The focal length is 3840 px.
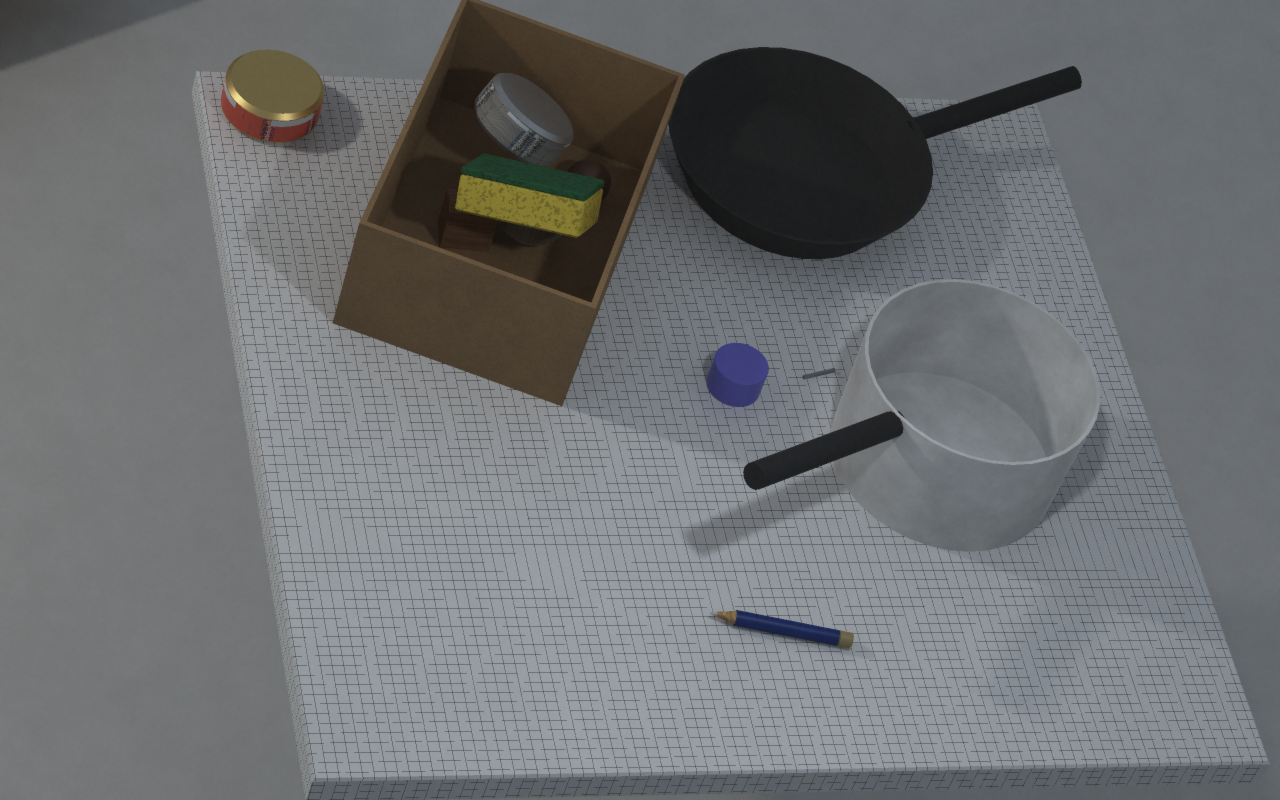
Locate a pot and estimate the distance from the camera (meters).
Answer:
(966,401), 3.252 meters

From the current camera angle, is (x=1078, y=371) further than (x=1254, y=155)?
No

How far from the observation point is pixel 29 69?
13.692 ft

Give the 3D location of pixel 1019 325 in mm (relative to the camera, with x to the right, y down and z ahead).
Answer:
(317, -62, 3206)

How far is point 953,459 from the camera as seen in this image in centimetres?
305.9

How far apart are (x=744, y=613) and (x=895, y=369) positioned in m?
0.323

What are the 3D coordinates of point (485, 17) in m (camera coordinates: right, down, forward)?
(-0.131, -0.326, 3.269)

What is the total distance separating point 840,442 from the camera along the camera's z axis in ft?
9.886

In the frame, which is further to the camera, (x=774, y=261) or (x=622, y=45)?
(x=622, y=45)

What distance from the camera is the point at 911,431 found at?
3.061 meters

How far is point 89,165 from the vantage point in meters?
4.100

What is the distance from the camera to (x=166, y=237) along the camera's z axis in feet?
13.313

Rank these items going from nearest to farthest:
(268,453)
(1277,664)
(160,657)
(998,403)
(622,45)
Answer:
(268,453) < (998,403) < (160,657) < (1277,664) < (622,45)

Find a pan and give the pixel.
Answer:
(816, 147)

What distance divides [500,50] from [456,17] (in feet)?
0.210

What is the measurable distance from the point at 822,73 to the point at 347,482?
0.668 metres

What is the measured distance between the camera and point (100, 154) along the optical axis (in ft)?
13.500

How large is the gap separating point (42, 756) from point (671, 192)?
0.816 meters

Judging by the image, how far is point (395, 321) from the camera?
3123 millimetres
